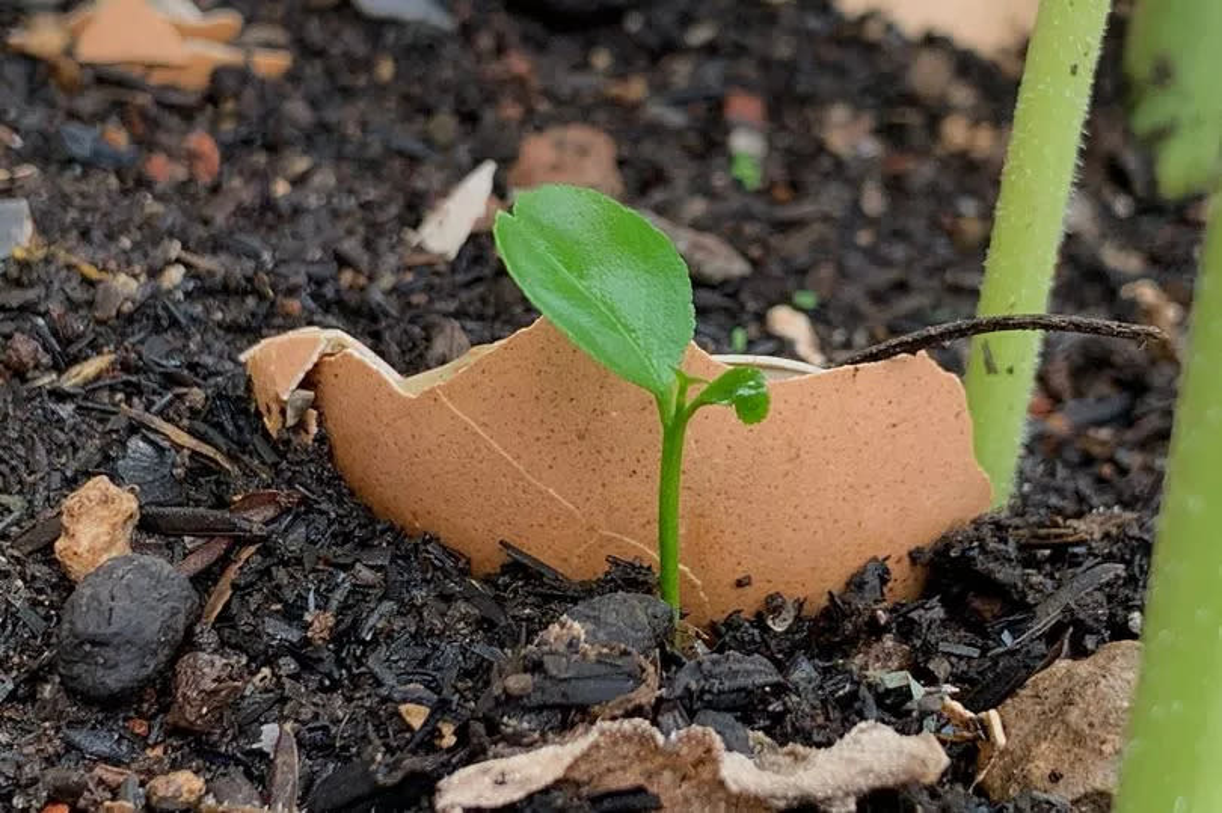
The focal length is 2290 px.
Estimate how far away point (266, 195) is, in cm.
19.0
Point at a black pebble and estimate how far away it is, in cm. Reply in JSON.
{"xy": [124, 625], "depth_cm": 13.6}
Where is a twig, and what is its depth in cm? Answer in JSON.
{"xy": [1000, 326], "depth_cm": 14.2}
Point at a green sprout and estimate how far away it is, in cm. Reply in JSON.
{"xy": [622, 319], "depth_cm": 13.2}
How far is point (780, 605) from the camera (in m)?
0.145
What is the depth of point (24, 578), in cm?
14.3
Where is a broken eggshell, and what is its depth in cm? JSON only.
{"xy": [605, 447], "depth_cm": 14.1}
